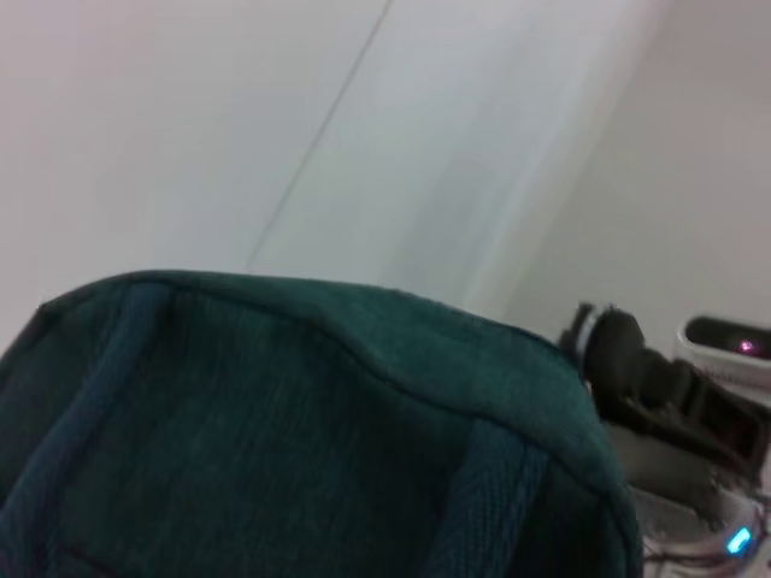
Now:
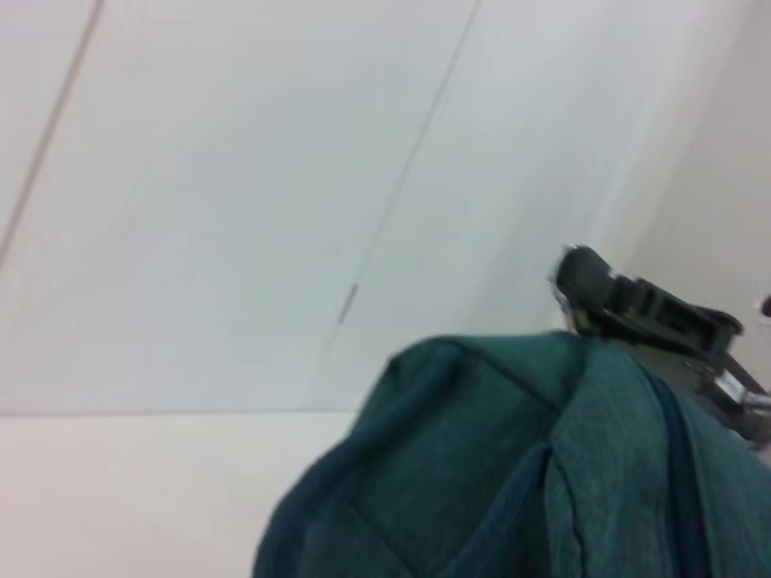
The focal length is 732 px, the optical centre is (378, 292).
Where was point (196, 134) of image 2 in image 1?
[32, 83]
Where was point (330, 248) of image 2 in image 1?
[195, 234]
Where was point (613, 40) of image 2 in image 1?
[510, 51]
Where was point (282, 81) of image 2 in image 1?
[144, 36]
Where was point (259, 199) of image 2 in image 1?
[110, 169]
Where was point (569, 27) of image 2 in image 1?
[467, 29]
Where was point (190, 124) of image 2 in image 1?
[25, 70]
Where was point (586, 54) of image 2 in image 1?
[482, 61]
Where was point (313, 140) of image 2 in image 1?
[180, 109]
